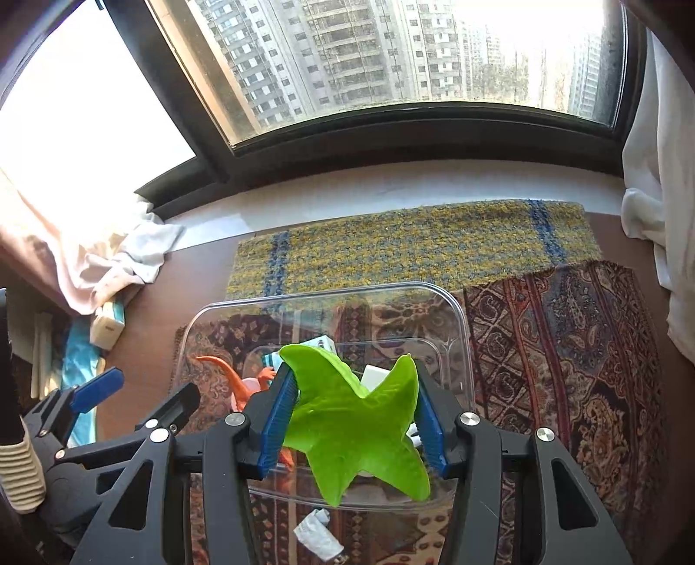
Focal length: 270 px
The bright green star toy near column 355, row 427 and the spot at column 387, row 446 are 17 millimeters apart.
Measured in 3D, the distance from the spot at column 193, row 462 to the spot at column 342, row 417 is 67 millimeters.
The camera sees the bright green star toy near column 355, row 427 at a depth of 108 millimeters.
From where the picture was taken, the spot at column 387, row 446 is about 104 millimeters away.
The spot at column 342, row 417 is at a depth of 109 millimeters.
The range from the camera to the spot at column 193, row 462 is 58 millimeters.
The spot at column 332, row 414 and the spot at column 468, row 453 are 63 millimeters apart.
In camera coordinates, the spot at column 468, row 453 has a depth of 61 millimeters.
